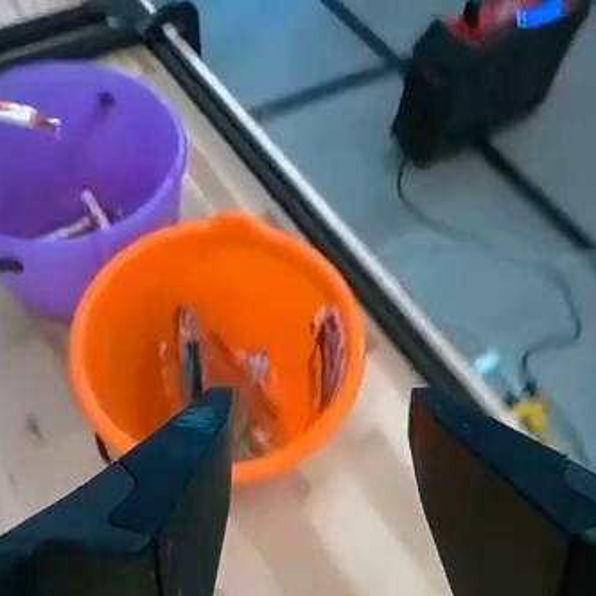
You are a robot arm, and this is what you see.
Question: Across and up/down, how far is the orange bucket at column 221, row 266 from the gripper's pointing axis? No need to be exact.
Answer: 0.05 meters to the left and 0.05 meters down.

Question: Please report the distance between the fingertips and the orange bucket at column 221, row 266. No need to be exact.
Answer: 0.29 meters.

